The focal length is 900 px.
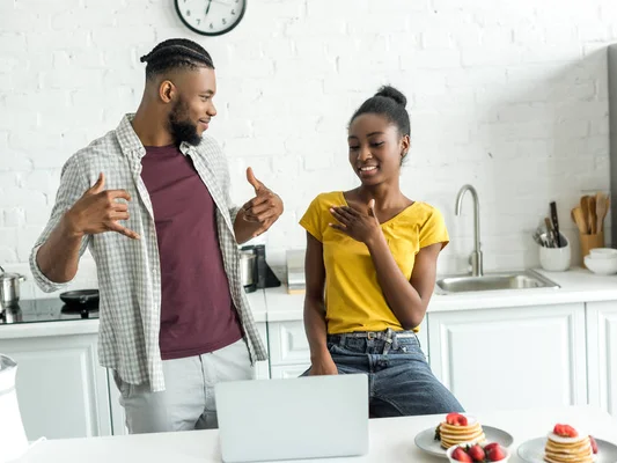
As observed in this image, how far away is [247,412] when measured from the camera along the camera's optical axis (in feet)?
6.02

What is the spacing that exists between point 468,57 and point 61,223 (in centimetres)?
224

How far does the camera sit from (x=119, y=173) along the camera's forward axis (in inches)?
91.8

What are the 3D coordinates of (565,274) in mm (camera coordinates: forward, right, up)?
(3790, 1074, -181)

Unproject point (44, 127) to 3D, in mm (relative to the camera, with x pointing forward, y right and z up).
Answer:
(3693, -1083, 425)

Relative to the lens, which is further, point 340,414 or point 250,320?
point 250,320

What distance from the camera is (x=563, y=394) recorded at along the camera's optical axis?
3.48 m

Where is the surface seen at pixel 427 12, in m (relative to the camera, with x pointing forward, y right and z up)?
(3.77, 0.50, 0.91)

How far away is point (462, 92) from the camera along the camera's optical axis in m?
3.82

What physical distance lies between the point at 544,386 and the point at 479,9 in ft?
5.12

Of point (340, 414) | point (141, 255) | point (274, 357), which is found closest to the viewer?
point (340, 414)

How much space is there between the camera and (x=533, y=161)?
3.89 meters

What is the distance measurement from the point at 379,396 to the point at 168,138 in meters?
0.88

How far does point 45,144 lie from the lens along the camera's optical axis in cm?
370

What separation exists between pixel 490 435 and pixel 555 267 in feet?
6.72

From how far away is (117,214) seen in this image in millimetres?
1988

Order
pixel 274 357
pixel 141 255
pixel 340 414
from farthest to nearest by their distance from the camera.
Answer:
pixel 274 357, pixel 141 255, pixel 340 414

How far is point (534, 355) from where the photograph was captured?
3.45 metres

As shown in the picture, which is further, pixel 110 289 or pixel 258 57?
pixel 258 57

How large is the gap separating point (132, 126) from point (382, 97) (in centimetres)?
71

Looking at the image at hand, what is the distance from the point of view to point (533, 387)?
3465 millimetres

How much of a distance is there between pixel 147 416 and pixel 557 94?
239 cm

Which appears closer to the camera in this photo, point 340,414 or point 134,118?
point 340,414
